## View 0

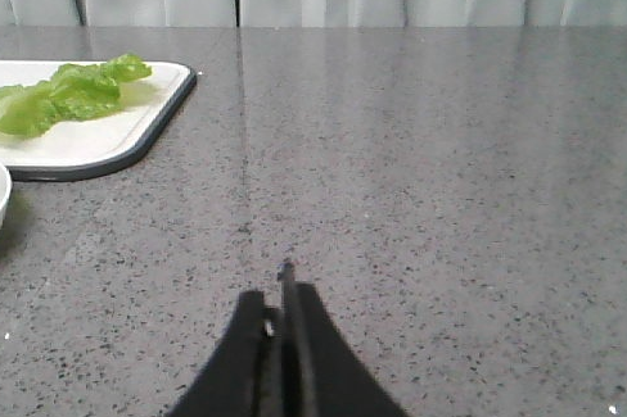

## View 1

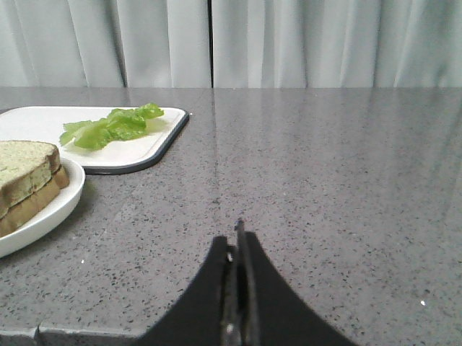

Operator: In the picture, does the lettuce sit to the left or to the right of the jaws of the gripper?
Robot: Left.
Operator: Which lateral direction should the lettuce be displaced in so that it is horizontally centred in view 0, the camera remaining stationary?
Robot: Right.
